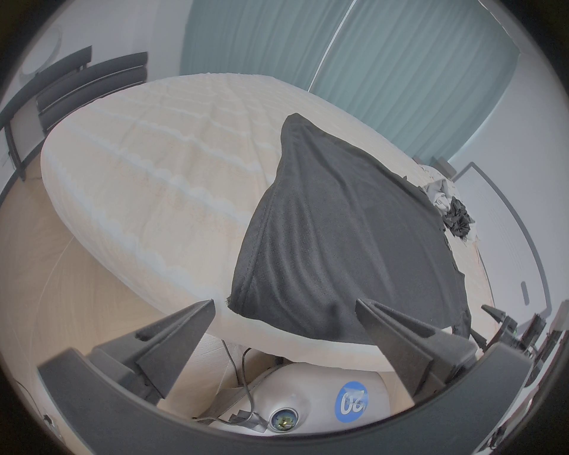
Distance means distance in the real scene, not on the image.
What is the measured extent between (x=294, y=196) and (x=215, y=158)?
112mm

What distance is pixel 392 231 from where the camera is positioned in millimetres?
223

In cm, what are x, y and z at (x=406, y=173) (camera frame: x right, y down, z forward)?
(55.8, -24.8, 56.2)

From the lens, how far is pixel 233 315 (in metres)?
0.102

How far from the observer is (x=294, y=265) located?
0.132m

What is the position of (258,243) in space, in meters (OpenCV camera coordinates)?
(-0.022, 0.013, 0.131)

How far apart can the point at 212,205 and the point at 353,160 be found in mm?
324

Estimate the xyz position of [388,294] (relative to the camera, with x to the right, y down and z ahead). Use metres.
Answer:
(0.124, 0.079, 0.151)

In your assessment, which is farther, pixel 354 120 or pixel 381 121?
pixel 381 121

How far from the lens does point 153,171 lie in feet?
0.434

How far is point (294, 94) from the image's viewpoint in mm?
647

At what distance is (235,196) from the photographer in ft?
0.506

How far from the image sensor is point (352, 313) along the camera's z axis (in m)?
0.126

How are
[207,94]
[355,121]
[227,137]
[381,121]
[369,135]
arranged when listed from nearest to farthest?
[227,137]
[207,94]
[369,135]
[355,121]
[381,121]

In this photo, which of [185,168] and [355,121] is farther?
[355,121]

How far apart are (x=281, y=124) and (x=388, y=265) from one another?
0.340 metres

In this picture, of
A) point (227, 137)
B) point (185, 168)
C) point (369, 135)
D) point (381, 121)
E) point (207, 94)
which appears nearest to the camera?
point (185, 168)

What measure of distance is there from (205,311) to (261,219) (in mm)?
90

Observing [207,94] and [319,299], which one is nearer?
[319,299]

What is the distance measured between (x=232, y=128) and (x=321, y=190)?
0.613 ft

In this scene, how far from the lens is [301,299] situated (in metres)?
0.118

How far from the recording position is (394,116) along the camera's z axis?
108.5 cm

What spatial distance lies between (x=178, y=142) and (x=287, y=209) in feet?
0.580
